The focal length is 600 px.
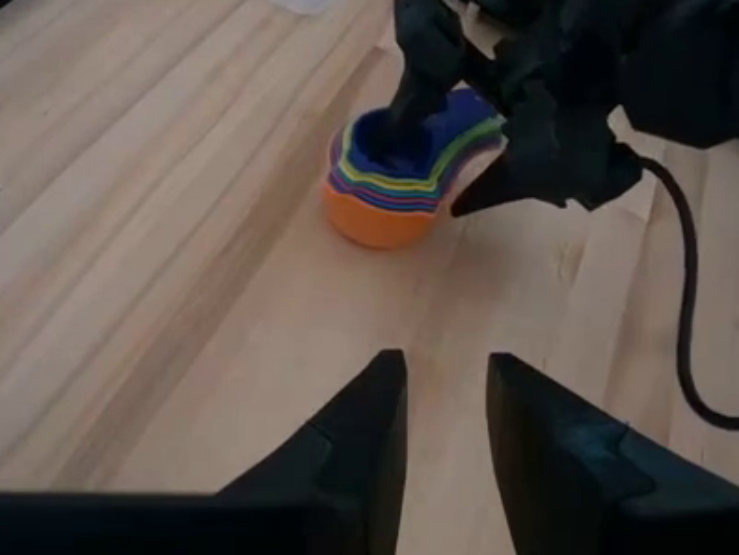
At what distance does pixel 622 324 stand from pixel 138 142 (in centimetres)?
37.2

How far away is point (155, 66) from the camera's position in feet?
1.54

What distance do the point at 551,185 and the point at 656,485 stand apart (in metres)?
0.28

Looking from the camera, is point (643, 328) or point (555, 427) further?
point (643, 328)

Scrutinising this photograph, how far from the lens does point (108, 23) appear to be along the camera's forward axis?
48.1 cm

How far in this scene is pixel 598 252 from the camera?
1.528ft

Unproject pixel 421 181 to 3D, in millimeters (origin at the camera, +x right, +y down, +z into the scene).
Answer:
(33, -60, 377)

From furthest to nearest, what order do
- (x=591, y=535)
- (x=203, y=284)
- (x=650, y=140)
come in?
(x=650, y=140) → (x=203, y=284) → (x=591, y=535)

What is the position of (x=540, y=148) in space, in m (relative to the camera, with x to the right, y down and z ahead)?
(0.089, -0.067, 0.306)

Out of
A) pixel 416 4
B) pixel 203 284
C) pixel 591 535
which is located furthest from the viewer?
pixel 203 284

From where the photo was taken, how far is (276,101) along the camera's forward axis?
0.48 m

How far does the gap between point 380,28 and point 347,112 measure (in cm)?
11.4

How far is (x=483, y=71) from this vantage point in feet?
1.11

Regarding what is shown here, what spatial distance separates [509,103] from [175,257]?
226 mm

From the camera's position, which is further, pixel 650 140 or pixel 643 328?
pixel 650 140

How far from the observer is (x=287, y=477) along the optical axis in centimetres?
6.2

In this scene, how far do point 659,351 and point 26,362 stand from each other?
41.2cm

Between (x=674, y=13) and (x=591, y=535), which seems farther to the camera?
(x=674, y=13)

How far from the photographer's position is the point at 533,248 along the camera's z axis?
1.492 ft

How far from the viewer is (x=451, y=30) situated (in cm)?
31.6

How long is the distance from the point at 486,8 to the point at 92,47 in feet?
1.15

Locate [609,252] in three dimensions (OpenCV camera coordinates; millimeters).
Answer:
(191, -20, 468)

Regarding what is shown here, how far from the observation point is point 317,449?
0.223ft
